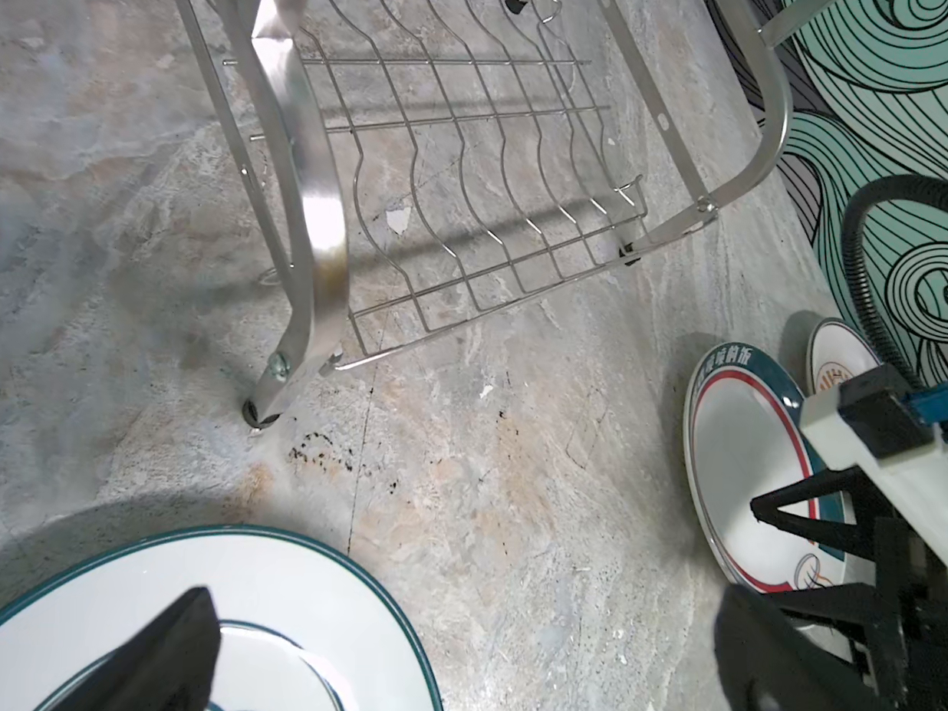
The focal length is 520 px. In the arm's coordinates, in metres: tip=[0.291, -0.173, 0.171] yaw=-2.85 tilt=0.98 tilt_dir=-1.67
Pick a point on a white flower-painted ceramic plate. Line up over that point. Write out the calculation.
White flower-painted ceramic plate: pixel (326, 683)
Spot straight below the gripper: (280, 580)
Offset right in the picture ~ 0.028 m
Offset up in the picture ~ -0.040 m
Picture right, in the arm's axes = (cos(yaw), sin(yaw)) = (cos(-2.85), sin(-2.85)) = (-0.958, -0.287)
Picture up, in the arm's axes = (-sin(yaw), cos(yaw)) = (0.287, -0.958)
Move = offset right * picture right + offset up * picture up = 0.028 * (-0.958, -0.287) + (-0.040) * (0.287, -0.958) = (-0.038, 0.030) m
New position = tip + move = (0.291, -0.173) + (-0.038, 0.030) = (0.253, -0.143) m
Length of the move = sqrt((-0.038)**2 + 0.030**2) = 0.048 m
Lined up to begin with (within 0.02 m)? 0.048 >= 0.02, so no
